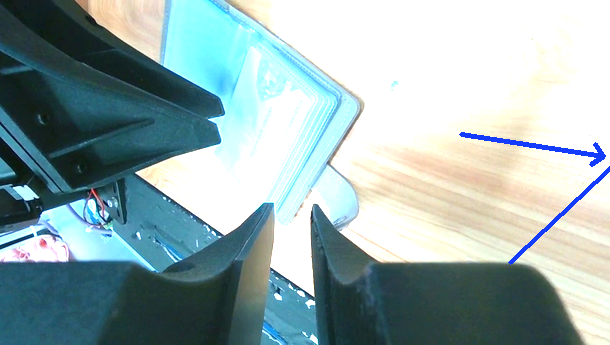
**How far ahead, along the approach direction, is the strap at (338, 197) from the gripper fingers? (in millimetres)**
Around 23 mm

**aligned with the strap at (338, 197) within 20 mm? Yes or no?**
No

